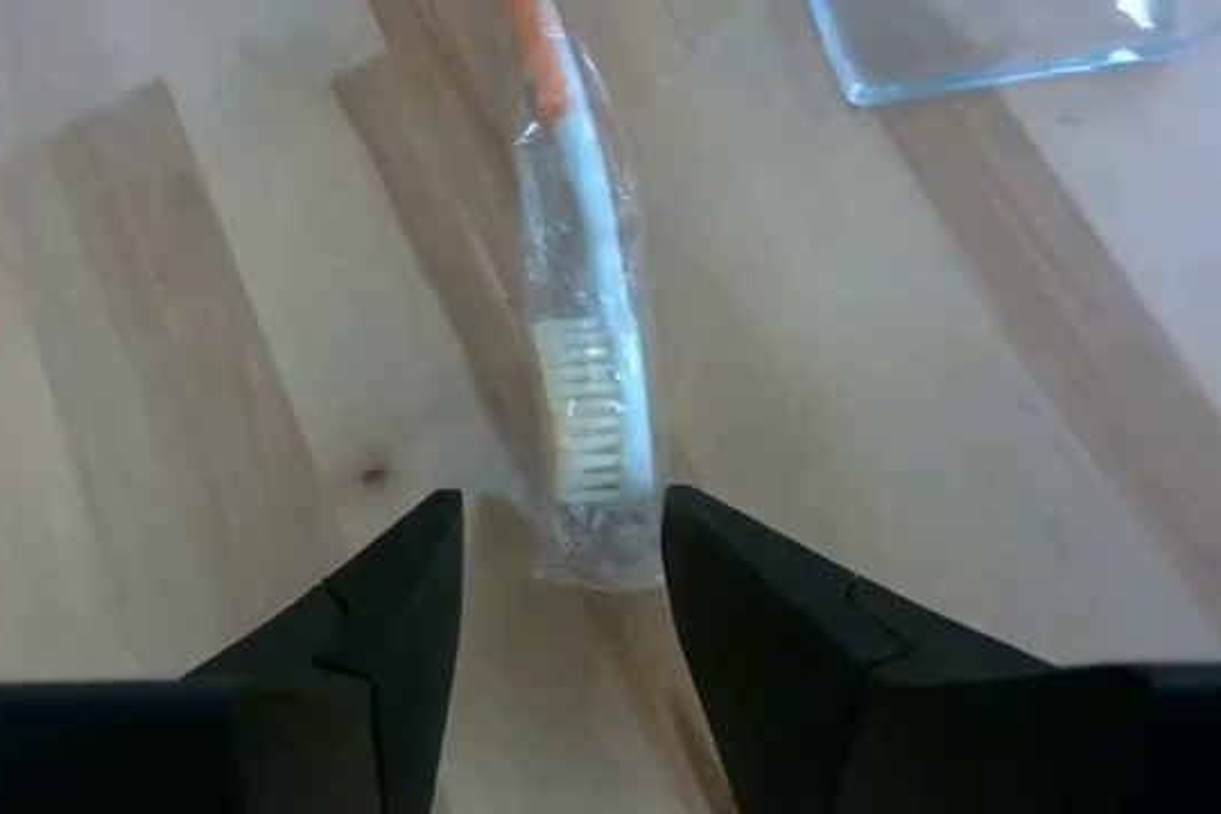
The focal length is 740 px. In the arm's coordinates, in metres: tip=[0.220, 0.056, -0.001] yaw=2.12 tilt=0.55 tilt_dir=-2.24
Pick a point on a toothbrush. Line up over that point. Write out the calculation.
Toothbrush: at (589, 347)
Going straight down, the gripper lands at: (584, 526)
Gap right in the image: about 0.001 m
Gap up in the image: about 0.029 m
Image right, in the arm's axes = (cos(yaw), sin(yaw)) = (cos(2.12), sin(2.12)) = (-0.522, 0.853)
Image up, in the arm's axes = (-sin(yaw), cos(yaw)) = (-0.853, -0.522)
Move = gap right * image right + gap up * image up = 0.001 * (-0.522, 0.853) + 0.029 * (-0.853, -0.522) = (-0.025, -0.014) m
Target = tip + move = (0.220, 0.056) + (-0.025, -0.014) = (0.195, 0.042) m
Distance to move = sqrt((-0.025)^2 + (-0.014)^2) = 0.029 m
Lined up to begin with (within 0.02 m)? 0.029 >= 0.02, so no
